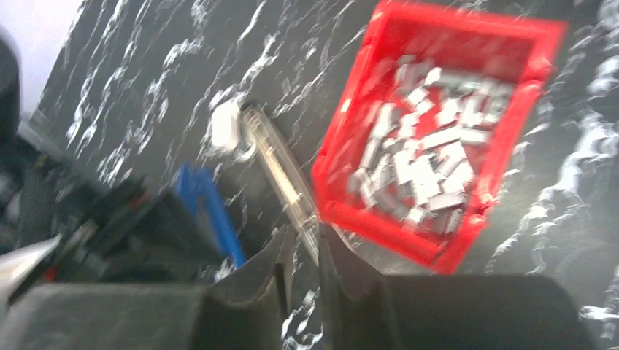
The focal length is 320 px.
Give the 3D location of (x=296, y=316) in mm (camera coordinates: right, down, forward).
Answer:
(-14, 142, 322)

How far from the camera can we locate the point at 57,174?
0.654 ft

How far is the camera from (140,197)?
237 mm

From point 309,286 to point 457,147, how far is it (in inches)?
7.62

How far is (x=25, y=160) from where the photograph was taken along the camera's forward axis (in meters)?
0.188

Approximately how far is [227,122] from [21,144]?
0.169 metres

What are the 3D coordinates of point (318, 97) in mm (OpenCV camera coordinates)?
(9, -86, 335)

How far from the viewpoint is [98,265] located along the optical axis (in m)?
0.172

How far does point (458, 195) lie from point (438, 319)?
0.859 ft

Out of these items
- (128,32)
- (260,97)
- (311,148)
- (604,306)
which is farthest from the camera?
(128,32)

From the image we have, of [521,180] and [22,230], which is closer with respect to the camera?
[22,230]

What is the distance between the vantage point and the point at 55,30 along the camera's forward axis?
1.771ft

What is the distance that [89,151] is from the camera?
47.9cm

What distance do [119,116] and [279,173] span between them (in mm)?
297

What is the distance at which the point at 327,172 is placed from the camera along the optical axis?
0.816 feet

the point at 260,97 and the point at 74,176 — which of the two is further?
the point at 260,97

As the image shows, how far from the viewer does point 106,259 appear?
17.6cm

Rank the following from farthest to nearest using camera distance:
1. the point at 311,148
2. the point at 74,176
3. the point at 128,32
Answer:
the point at 128,32
the point at 311,148
the point at 74,176

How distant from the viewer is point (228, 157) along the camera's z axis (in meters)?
0.374

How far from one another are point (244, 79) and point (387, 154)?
195mm

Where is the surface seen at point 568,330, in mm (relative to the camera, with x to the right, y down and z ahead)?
(29, 17, 35)

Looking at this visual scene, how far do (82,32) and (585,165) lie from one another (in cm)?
68.8

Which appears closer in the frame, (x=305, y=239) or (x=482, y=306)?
(x=482, y=306)
